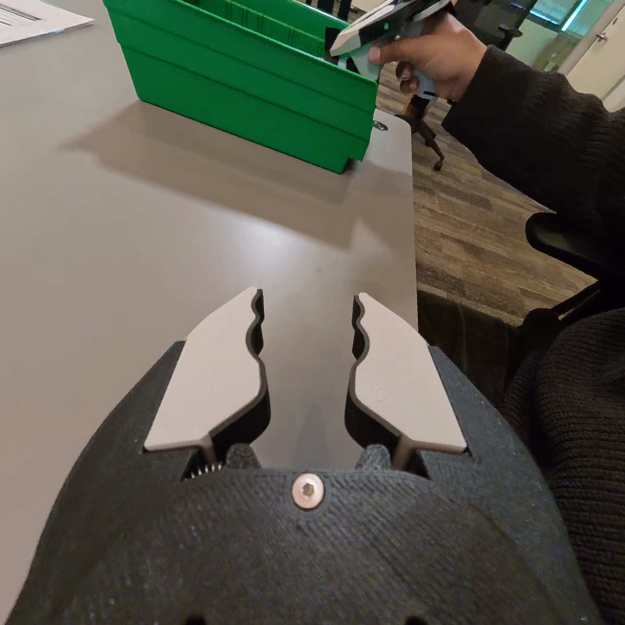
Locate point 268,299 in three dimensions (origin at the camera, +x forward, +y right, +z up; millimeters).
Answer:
(214, -36, 10)

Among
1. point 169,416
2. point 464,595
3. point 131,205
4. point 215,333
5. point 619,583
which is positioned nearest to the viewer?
point 464,595

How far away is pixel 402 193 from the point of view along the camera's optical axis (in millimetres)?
360

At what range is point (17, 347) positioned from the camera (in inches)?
6.00

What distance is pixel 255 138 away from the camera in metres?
0.331

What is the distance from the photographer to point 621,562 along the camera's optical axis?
0.509ft

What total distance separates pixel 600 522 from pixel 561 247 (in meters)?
0.264

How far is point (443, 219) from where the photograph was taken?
172.9 centimetres

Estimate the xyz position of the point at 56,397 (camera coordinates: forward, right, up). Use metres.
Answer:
(0.145, -0.141, -0.047)

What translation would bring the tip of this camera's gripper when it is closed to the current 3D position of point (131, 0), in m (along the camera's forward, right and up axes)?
(0.099, -0.166, 0.281)

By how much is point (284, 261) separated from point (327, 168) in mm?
182

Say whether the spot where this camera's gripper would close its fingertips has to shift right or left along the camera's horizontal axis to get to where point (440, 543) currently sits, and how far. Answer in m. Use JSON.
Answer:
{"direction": "right", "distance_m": 0.023}

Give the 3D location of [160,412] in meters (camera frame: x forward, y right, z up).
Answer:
(0.069, -0.040, -0.026)

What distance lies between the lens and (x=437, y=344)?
30.9 cm

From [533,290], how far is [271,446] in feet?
6.371

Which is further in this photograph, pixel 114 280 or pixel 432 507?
pixel 114 280

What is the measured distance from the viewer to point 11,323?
15.8 centimetres

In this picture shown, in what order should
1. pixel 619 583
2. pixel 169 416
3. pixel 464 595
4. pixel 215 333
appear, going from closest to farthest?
pixel 464 595 → pixel 169 416 → pixel 215 333 → pixel 619 583

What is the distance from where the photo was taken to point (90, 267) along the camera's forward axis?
19.0 centimetres

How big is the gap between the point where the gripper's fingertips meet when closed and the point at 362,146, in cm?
25.9

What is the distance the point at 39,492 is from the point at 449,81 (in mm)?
514

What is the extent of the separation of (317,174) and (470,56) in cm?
21.1

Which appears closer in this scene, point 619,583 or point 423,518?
point 423,518

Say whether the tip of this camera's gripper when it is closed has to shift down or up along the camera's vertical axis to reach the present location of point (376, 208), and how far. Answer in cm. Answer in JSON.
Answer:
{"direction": "up", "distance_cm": 12.1}

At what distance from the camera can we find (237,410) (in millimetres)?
69

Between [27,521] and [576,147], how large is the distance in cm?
53.2

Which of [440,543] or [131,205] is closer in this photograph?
[440,543]
